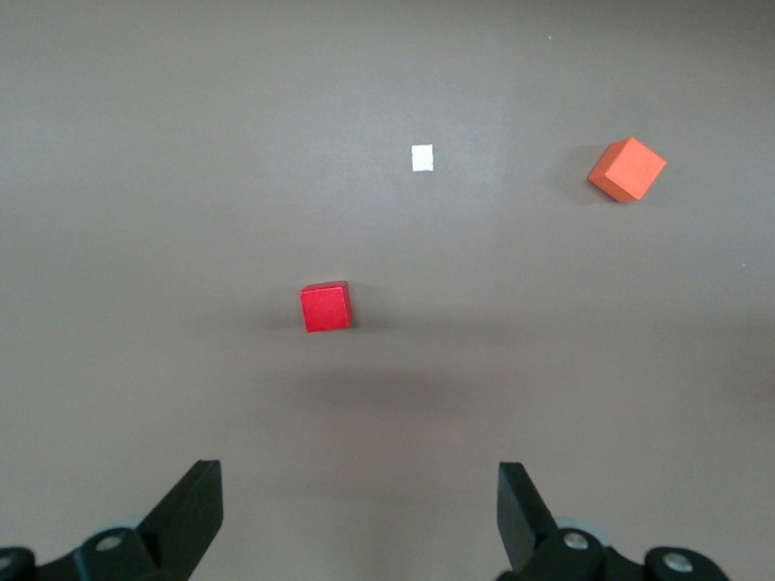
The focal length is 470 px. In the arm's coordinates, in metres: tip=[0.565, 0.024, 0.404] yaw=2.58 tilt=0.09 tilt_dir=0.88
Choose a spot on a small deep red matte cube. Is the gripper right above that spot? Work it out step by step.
Small deep red matte cube: pixel (327, 309)
Going straight down, the gripper lands at: (386, 286)
Error right in the image ≈ -0.066 m
Error up in the image ≈ -0.018 m
Image right, in the arm's axes = (cos(yaw), sin(yaw)) = (cos(2.58), sin(2.58)) = (-0.846, 0.533)
Image up, in the arm's axes = (-sin(yaw), cos(yaw)) = (-0.533, -0.846)
Move = error right * image right + error up * image up = -0.066 * (-0.846, 0.533) + (-0.018) * (-0.533, -0.846) = (0.065, -0.020) m
Goal = tip + move = (0.565, 0.024) + (0.065, -0.020) = (0.630, 0.004) m
Length of the move = sqrt(0.065^2 + (-0.020)^2) = 0.068 m
Lined up (within 0.02 m)? 0.068 >= 0.02, so no
